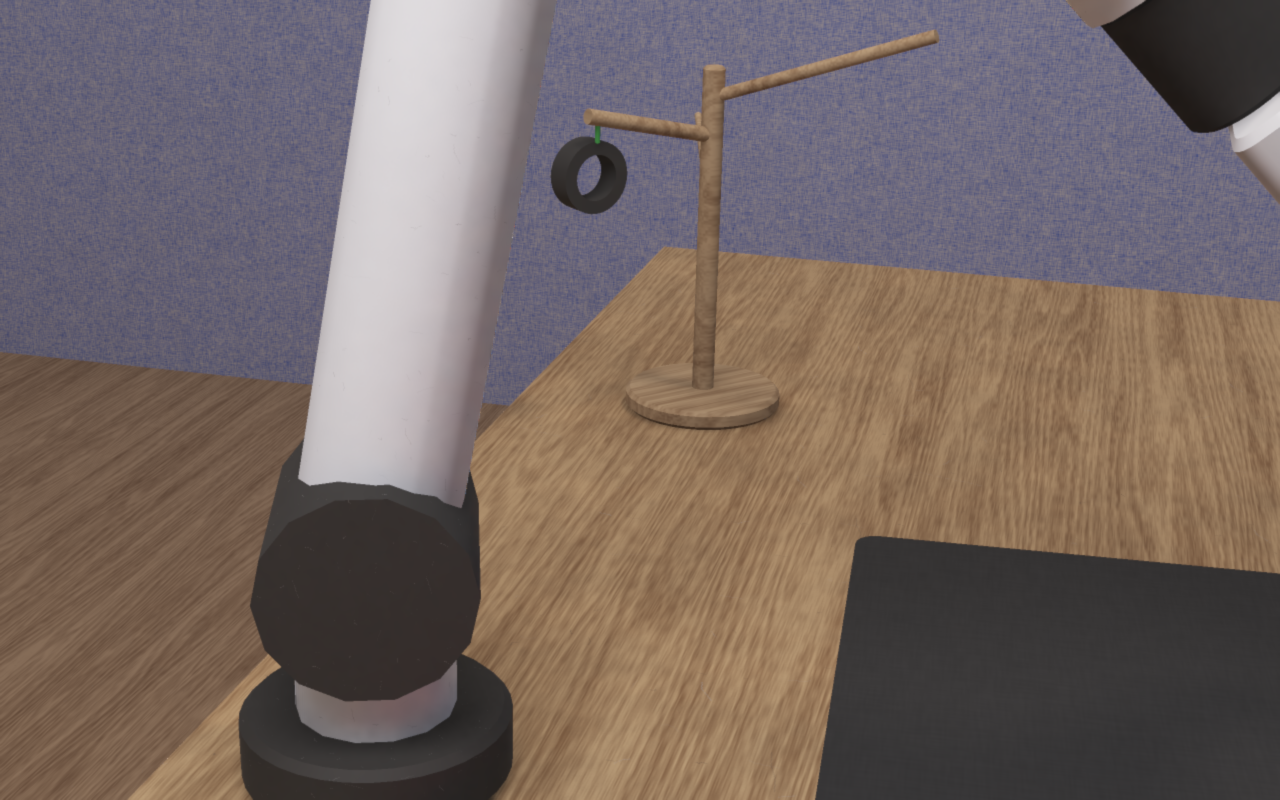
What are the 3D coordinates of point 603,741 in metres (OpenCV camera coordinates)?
(-0.018, 0.167, 0.862)

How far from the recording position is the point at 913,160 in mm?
3588

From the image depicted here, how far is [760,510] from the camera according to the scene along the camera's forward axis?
1.132m

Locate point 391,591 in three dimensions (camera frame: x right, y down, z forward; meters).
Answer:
(-0.106, 0.081, 0.748)

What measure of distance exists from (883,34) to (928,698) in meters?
2.778

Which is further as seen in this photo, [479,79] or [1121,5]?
[1121,5]

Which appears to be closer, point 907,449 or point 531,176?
point 907,449

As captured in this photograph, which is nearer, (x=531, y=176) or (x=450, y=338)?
(x=450, y=338)

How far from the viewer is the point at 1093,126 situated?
348.3 centimetres

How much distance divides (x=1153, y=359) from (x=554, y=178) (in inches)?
21.59

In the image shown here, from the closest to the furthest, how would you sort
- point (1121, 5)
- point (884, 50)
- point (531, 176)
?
point (1121, 5)
point (884, 50)
point (531, 176)

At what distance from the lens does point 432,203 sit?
708 mm

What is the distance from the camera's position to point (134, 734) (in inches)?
103.23

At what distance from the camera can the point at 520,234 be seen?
3.842 metres

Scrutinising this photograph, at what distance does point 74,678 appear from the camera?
277.5 centimetres

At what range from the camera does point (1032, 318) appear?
1540 millimetres

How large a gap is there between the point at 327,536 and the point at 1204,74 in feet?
1.383

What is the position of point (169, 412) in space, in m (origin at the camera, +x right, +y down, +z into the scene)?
(-1.042, 0.028, 3.895)

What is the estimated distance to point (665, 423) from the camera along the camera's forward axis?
1.270 m

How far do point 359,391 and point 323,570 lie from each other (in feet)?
0.254

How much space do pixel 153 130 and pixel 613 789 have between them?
3.418 m

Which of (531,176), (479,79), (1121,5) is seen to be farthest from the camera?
(531,176)

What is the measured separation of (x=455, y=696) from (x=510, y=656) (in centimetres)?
11.8
